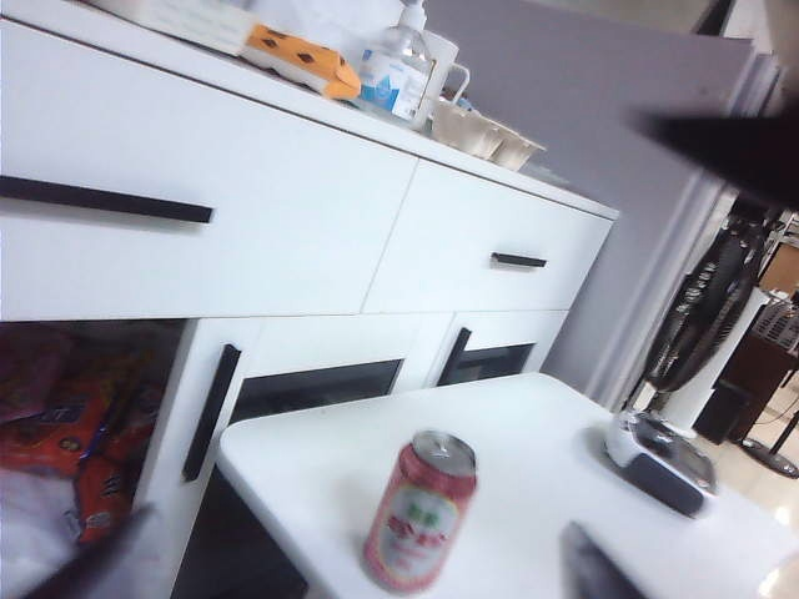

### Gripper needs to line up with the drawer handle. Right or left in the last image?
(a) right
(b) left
(b) left

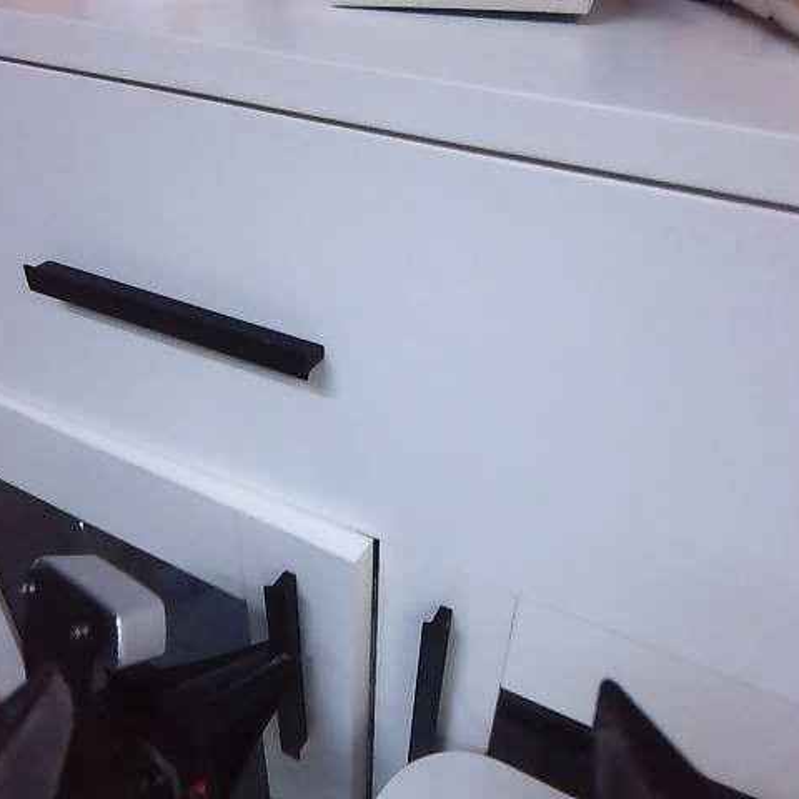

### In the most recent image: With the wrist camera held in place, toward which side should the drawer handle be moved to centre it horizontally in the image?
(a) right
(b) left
(a) right

